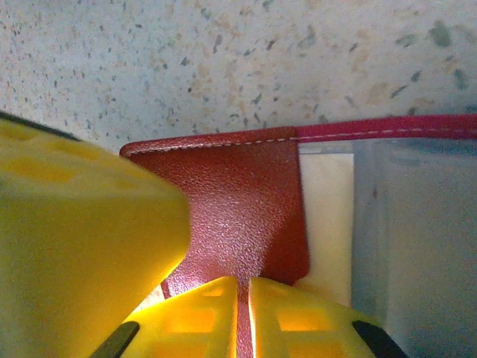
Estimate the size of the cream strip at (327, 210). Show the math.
Real size ≈ 4.2 cm
Edges: (326, 144), (330, 293)
Size in pixels = √((330 − 326)² + (293 − 144)²) = 149 px
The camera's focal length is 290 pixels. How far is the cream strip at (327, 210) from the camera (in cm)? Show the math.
Distance = focal length × real size / size in pixels = 290 × 4.2 / 149 = 8.2 cm
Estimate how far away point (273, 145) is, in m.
0.080
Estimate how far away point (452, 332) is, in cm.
6.8
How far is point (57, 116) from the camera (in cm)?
14.3
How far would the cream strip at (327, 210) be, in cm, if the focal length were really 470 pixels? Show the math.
Distance = focal length × real size / size in pixels = 470 × 4.2 / 149 = 13.2 cm
